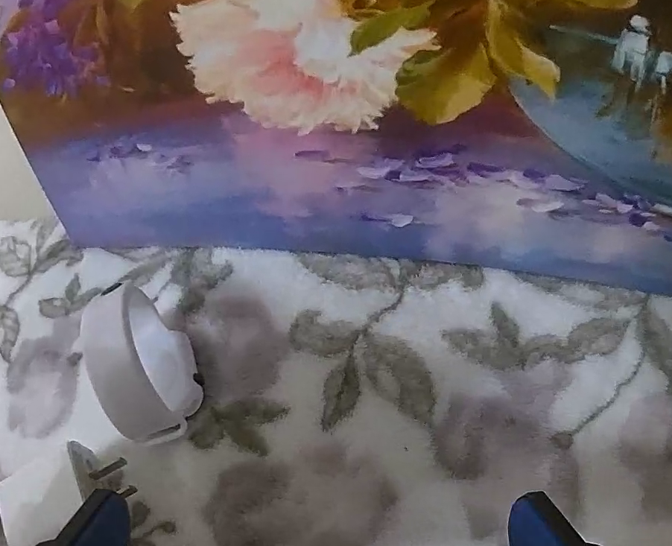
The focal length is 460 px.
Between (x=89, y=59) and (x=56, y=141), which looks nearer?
(x=89, y=59)

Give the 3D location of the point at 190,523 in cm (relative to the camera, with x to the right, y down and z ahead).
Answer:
(-5.2, 8.8, 13.9)

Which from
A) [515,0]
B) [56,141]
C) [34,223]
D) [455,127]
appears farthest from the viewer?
[34,223]

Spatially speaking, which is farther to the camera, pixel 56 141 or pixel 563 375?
pixel 56 141

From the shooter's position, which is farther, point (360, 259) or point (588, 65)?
point (360, 259)

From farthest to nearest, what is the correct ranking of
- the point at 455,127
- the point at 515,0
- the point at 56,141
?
the point at 56,141 → the point at 455,127 → the point at 515,0

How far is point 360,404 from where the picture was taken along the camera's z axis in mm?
161

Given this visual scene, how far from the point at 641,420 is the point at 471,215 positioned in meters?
0.105

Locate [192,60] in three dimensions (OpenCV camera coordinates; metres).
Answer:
(-0.051, -0.081, 0.152)

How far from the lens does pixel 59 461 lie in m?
0.134

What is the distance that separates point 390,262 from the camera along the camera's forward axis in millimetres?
199

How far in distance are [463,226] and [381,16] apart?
8.8 cm

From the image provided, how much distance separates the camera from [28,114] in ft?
0.578

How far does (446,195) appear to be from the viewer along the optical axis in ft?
0.566

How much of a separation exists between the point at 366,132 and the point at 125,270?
14.1 centimetres

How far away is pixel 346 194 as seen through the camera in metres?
0.183

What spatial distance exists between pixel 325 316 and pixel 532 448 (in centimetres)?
9.6

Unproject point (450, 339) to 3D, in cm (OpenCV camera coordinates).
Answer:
(4.4, 2.5, 17.2)

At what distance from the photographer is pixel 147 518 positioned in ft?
0.465

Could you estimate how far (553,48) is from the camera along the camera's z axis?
0.123m

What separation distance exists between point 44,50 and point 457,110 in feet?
0.553

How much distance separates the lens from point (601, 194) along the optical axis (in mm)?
152

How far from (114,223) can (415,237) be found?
0.495 ft
